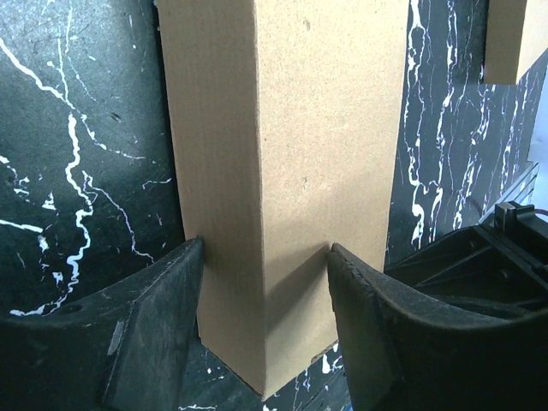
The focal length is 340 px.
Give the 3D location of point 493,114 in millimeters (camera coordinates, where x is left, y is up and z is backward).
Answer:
(-271, 112, -399)

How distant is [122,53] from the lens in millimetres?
122

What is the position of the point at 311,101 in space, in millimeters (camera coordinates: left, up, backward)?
(-15, 37, -116)

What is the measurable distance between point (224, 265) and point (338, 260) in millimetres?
46

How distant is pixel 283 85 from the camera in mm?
106

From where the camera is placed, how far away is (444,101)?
30.4 cm

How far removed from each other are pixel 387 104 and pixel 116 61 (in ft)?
0.36

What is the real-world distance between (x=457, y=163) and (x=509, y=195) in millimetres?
272

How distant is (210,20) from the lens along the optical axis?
0.341 feet

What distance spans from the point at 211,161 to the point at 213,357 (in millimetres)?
127

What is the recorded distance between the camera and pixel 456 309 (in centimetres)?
7.7

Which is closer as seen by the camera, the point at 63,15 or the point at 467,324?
the point at 467,324

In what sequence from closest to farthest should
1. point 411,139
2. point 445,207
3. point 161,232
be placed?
point 161,232, point 411,139, point 445,207

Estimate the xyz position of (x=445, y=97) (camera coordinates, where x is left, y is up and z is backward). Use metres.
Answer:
(-0.162, 0.101, -0.303)

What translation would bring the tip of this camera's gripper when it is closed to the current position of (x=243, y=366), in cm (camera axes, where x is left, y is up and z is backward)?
(0.9, -5.3, -0.2)

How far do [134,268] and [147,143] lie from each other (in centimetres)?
5.5

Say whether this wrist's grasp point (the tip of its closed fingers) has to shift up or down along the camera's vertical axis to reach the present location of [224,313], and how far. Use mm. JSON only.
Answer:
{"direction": "down", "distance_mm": 28}

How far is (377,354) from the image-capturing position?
3.23 inches

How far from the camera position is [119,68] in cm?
12.3

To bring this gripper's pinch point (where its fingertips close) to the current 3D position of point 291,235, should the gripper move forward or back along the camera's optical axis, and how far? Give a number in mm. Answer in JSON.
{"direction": "back", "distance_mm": 22}

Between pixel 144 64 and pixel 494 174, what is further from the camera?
pixel 494 174

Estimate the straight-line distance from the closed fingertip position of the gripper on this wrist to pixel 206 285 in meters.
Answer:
0.03

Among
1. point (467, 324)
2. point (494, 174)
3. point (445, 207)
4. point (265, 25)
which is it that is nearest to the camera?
point (467, 324)

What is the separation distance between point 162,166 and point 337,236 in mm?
82

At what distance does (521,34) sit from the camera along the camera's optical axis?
30.4 centimetres

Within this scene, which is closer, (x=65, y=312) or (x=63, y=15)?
(x=65, y=312)

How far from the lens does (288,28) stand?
0.334 ft
